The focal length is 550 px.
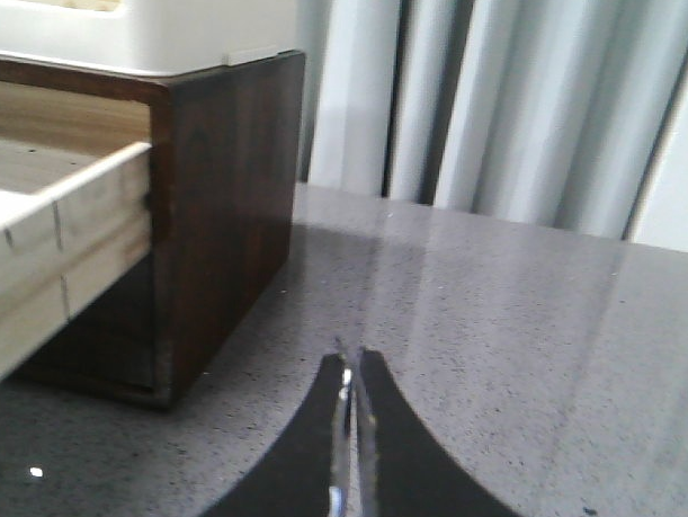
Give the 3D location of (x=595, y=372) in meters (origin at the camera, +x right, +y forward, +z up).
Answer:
(0.201, 0.444, -0.091)

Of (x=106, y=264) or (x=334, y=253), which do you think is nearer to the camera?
(x=106, y=264)

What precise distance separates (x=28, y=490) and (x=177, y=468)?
0.243 feet

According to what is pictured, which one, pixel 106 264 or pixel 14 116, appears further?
pixel 14 116

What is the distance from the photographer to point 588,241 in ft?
2.30

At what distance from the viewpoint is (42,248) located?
22.3cm

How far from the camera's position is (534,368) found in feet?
1.44

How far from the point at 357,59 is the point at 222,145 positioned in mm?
409

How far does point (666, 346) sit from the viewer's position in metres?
0.49

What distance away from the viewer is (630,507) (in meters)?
0.32

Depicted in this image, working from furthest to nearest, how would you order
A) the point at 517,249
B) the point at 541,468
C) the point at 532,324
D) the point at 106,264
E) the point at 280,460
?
the point at 517,249, the point at 532,324, the point at 541,468, the point at 106,264, the point at 280,460

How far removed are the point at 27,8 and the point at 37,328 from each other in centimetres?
16.3

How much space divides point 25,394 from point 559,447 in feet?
1.12

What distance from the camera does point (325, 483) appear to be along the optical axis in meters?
0.07

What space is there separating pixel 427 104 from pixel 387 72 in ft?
0.22

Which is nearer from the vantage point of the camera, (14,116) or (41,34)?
(41,34)

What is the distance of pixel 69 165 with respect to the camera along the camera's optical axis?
37.3 cm

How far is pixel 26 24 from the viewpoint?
27.9 cm

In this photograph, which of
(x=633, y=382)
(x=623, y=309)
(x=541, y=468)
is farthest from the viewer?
(x=623, y=309)

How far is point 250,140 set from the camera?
389 mm

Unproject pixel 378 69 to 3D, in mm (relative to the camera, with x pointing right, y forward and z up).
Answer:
(45, 704, 244)

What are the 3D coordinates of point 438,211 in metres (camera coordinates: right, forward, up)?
(0.129, 0.749, 0.065)

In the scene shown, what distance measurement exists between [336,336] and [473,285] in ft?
0.59
